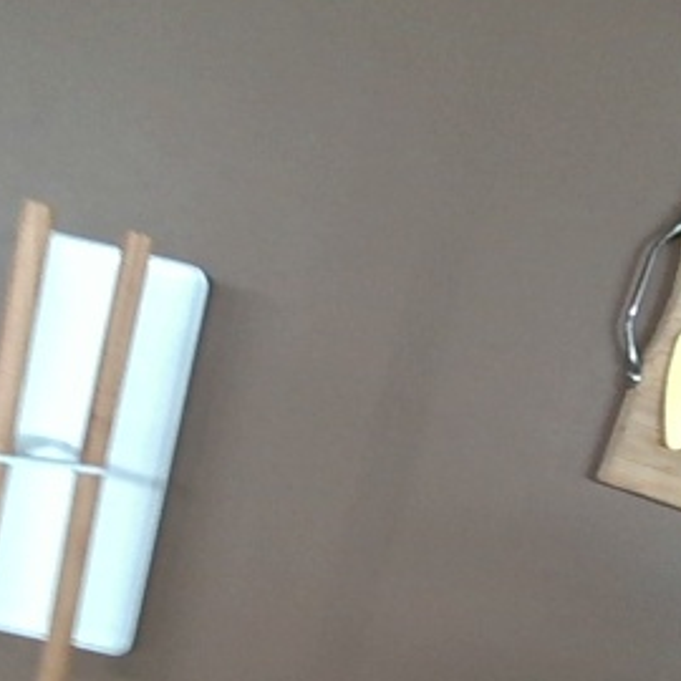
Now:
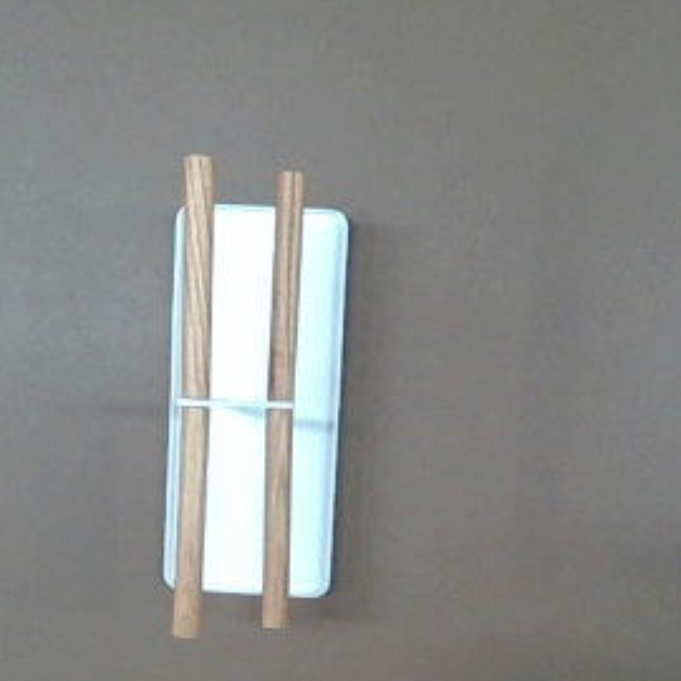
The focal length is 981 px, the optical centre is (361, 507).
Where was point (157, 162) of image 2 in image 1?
[21, 180]
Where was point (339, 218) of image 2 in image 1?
[198, 275]
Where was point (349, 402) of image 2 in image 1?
[180, 462]
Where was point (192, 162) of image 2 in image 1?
[30, 209]
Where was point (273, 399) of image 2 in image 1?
[84, 463]
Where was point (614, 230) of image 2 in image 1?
[473, 339]
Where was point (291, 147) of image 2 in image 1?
[163, 191]
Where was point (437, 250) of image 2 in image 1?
[295, 326]
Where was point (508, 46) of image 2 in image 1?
[400, 136]
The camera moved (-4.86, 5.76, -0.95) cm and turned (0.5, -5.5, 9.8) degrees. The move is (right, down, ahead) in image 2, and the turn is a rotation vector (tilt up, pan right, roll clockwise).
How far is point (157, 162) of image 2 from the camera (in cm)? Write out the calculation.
Same point in image 1: (21, 180)
Lens distortion: small
Without the rotation = (21, 180) rotated by (-0.5, 5.5, -9.8) degrees = (76, 252)
Disparity in y = 252 − 162 = 90 px
Pixels from centre = 252 − 507 = -255 px
Depth = (focal length × move down − pixels from centre × move ahead) ÷ disparity = (981 × 5.76 − (-255) × (-0.95)) ÷ 90 = (5650.56 − 242.25) ÷ 90 = 5408.31 ÷ 90 = 60.1 cm
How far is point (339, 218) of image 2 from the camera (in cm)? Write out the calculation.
Same point in image 1: (198, 275)
Lens distortion: small
Without the rotation = (198, 275) rotated by (-0.5, 5.5, -9.8) degrees = (258, 310)
Disparity in y = 310 − 218 = 92 px
Pixels from centre = 310 − 507 = -197 px
Depth = (focal length × move down − pixels from centre × move ahead) ÷ disparity = (981 × 5.76 − (-197) × (-0.95)) ÷ 92 = (5650.56 − 187.15) ÷ 92 = 5463.41 ÷ 92 = 59.4 cm
